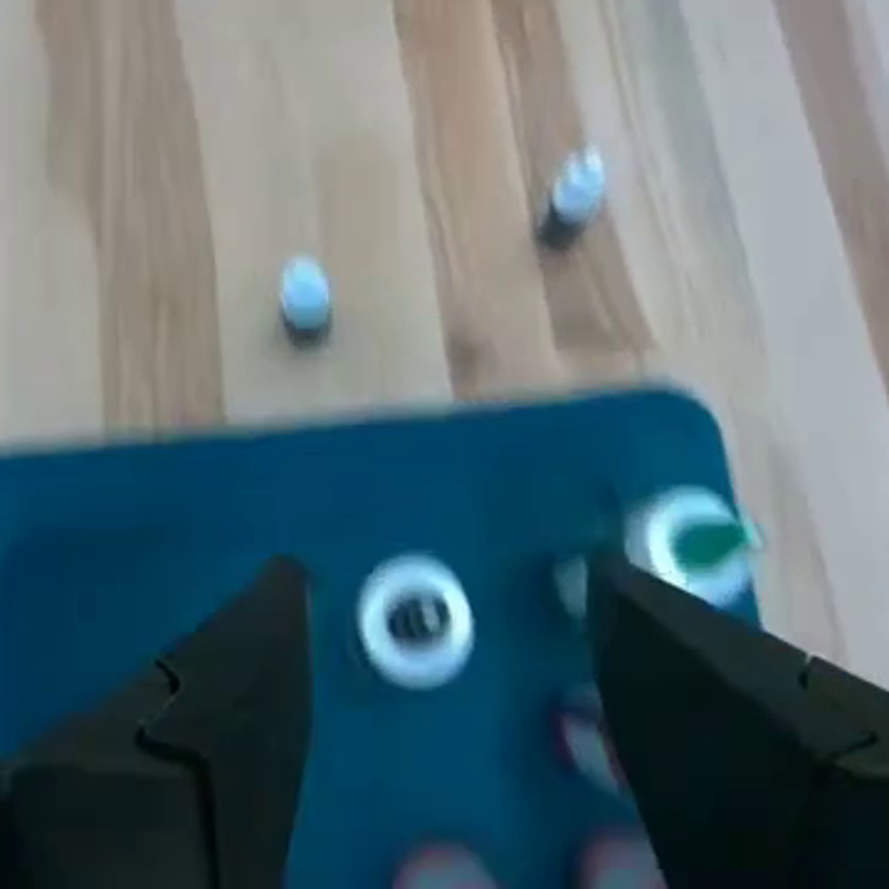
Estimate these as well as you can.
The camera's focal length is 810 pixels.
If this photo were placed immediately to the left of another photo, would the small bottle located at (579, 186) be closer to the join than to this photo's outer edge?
yes
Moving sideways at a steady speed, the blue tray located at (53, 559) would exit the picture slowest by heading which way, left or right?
right
